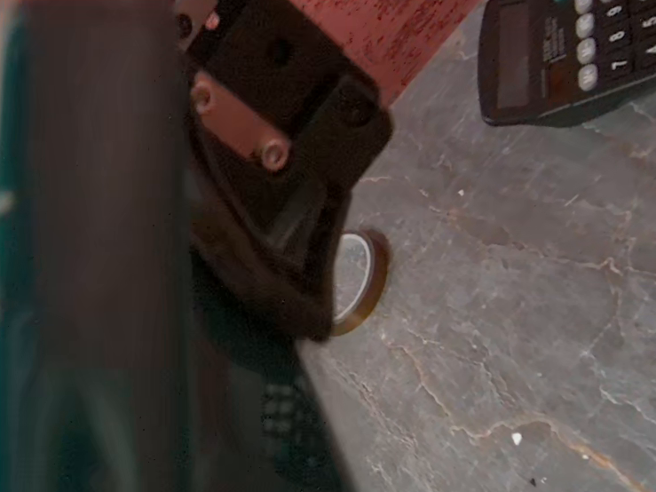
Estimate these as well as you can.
So how far is the calculator at <626, 11> from the point at <503, 98>? (in cm) -> 7.9 cm
So how far is the point at <266, 21> from the point at <406, 405>? (in cm) -> 36.6 cm
So how far is the point at <532, 404> from the point at <555, 285>? (in cm) -> 7.2 cm
So how far is the point at <531, 467> from the point at <258, 384>? (in cm) -> 35.5 cm
the depth at the point at <406, 405>? (in cm) -> 47.5 cm
Looking at this photo, what's the depth of the point at <266, 21>? (in cm) -> 15.2 cm
Would you say the calculator at <626, 11> sits under 90 cm away from the camera? -> yep
Tell which is farther away: the point at <503, 98> or the point at <531, 467>. -> the point at <503, 98>
